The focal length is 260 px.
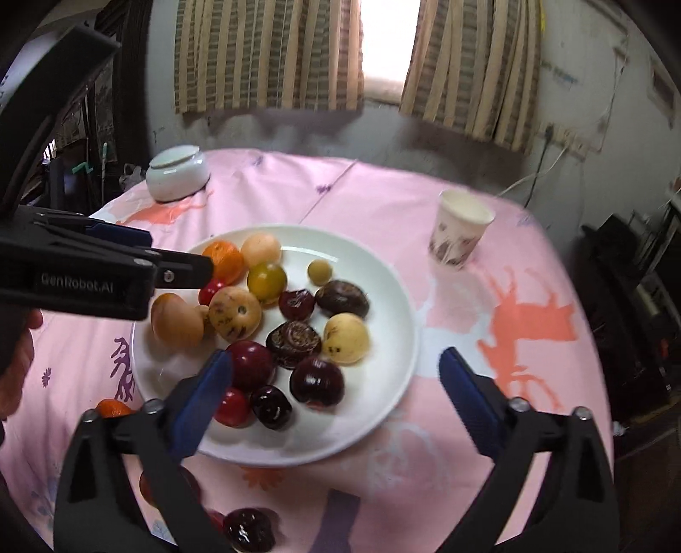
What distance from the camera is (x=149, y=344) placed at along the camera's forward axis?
0.182 metres

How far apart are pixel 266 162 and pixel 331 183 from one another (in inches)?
7.43

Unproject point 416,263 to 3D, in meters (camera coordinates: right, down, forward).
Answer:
(0.098, -0.017, 0.314)

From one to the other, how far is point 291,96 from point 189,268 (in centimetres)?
85.9

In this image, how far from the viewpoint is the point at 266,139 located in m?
1.019

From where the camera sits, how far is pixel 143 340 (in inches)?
7.02

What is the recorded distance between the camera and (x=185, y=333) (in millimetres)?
166

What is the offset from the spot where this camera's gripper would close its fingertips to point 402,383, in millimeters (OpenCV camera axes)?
(45, 38, 42)

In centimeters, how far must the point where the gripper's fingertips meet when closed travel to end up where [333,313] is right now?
9.8

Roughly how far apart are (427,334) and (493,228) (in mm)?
274

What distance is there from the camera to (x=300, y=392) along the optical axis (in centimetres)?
15.5

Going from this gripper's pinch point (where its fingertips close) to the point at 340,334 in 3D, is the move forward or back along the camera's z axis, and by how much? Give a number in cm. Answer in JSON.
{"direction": "forward", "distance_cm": 6.4}

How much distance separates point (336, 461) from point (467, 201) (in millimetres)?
314

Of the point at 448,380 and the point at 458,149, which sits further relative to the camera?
the point at 458,149

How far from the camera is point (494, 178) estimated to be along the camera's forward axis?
0.829 metres

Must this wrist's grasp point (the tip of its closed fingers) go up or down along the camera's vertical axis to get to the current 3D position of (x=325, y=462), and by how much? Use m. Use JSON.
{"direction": "down", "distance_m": 0.094}

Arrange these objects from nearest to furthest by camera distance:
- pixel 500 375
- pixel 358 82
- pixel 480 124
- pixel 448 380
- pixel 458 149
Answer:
pixel 448 380 < pixel 500 375 < pixel 480 124 < pixel 358 82 < pixel 458 149

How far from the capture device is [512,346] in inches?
8.51

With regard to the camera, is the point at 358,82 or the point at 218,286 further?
the point at 358,82

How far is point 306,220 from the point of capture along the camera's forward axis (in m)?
0.372

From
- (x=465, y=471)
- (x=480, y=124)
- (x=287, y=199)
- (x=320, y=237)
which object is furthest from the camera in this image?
(x=480, y=124)

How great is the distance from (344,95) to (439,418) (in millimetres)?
970

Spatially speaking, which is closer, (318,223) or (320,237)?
(320,237)

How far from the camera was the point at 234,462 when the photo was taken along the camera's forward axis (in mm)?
120

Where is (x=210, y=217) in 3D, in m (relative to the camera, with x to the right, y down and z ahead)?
(-0.195, -0.092, 0.361)

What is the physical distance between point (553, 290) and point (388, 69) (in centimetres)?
91.9

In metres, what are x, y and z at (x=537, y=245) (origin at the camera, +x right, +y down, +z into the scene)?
(0.347, -0.055, 0.353)
